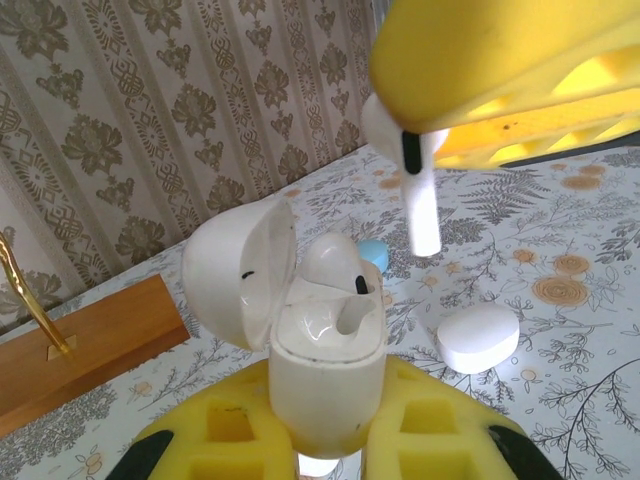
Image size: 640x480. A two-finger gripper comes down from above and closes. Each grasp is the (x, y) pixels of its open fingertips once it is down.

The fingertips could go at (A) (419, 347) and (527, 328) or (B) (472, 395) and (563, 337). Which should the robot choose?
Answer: A

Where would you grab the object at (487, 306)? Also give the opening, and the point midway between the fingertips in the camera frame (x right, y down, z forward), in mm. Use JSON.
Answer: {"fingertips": [[445, 312], [522, 387]], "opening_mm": 84, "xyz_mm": [112, 75, 279]}

